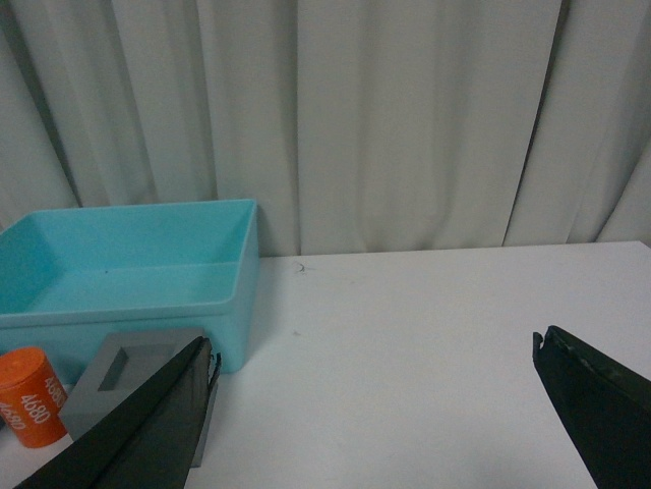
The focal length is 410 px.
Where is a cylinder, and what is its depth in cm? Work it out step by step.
Pixel: (33, 394)
Edge pixels: (33, 346), (33, 447)
Apparent size = 447 - 346 = 101 px
Actual size ≈ 9.0 cm
Distance = focal length * actual size / apparent size = 410 * 9.0 / 101 = 36.5 cm
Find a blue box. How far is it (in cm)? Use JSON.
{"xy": [86, 274], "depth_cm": 59.6}
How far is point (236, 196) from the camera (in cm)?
57.2
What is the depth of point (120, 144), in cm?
52.7
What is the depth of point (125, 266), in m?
0.605
